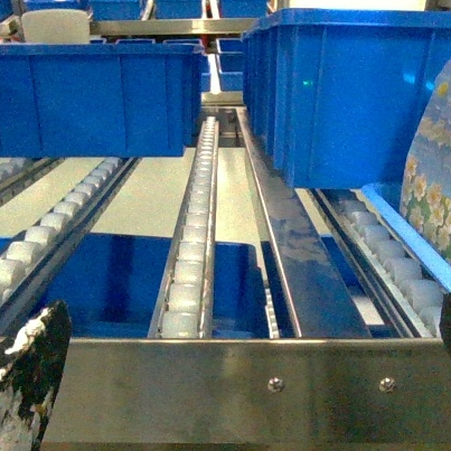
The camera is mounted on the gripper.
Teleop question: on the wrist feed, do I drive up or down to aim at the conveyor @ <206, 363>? Down
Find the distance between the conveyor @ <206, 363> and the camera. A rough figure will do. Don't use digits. Two hundred thirty-two millimetres
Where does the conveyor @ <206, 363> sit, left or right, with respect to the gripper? Left
